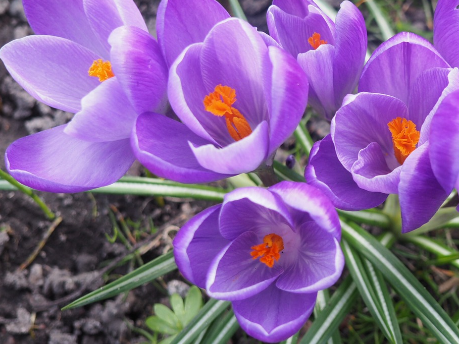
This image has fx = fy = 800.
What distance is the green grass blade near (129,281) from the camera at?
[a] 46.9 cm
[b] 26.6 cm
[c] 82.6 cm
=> b
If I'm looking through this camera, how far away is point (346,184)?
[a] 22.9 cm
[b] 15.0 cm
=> a
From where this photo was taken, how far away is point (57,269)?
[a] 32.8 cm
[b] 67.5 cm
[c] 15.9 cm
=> a
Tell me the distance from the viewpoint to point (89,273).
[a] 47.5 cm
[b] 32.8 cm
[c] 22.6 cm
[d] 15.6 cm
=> b
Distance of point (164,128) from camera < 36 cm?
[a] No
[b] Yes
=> b
